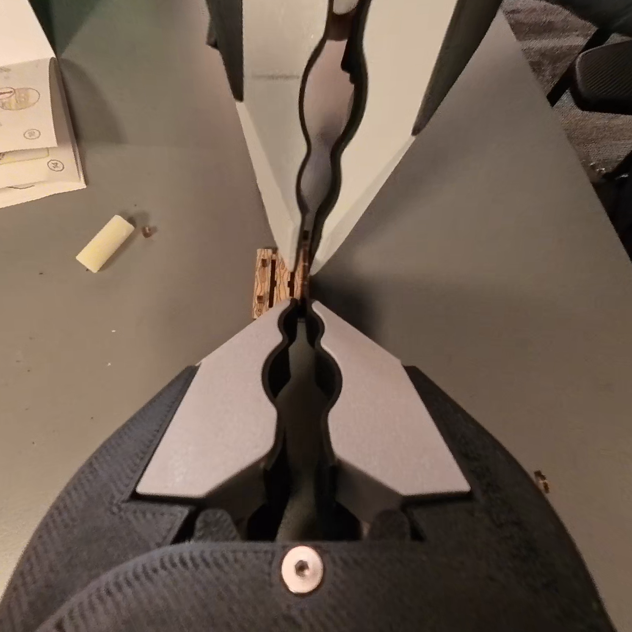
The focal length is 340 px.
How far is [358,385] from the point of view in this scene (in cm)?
8.9

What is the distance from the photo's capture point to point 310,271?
0.151 metres

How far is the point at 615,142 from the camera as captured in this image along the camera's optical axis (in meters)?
1.196

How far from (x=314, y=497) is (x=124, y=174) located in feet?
0.582

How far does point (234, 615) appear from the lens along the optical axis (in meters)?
0.043

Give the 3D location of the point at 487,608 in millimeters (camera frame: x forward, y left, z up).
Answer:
(45, -23, -40)

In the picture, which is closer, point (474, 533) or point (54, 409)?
point (474, 533)

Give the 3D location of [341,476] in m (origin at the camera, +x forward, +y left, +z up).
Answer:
(0.069, -0.005, -0.034)

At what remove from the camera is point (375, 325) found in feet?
0.522

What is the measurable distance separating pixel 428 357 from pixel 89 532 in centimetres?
13.6

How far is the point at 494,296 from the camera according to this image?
6.69 inches

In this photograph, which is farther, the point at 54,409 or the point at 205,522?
the point at 54,409

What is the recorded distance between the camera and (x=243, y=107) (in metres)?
0.116

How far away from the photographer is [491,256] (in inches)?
6.99

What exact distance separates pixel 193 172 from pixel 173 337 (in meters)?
0.088

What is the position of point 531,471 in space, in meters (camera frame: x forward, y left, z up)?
(0.142, -0.090, -0.066)

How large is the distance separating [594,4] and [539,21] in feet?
5.380

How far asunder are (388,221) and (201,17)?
0.569 feet

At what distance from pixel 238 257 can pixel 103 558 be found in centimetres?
13.1

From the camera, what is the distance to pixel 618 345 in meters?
0.167
